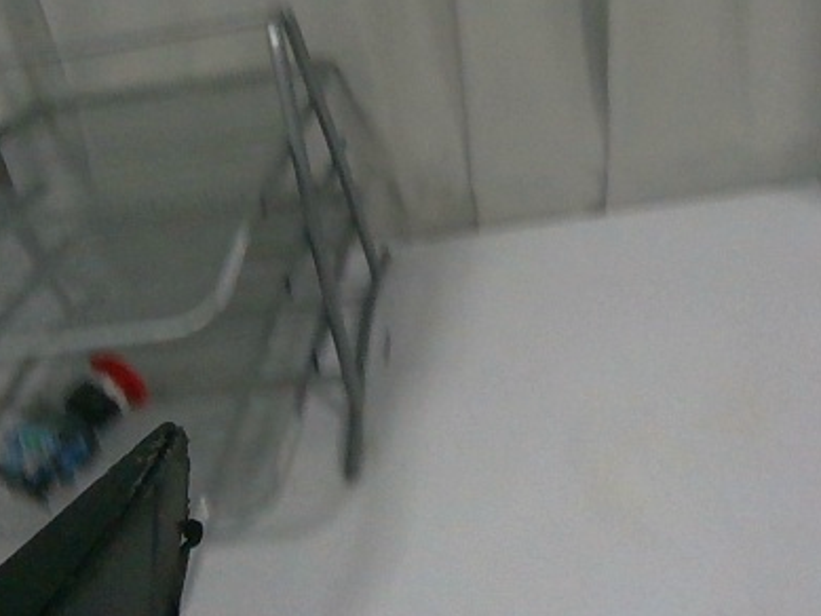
Prompt: Align with the bottle located at (72,418): left or right? Format: JSON
Response: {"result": "left"}

Prompt: Along the tool's pointing axis, how far past the tip is the bottle located at (72,418)? (in m) A rough figure will do. Format: JSON
Response: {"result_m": 0.25}

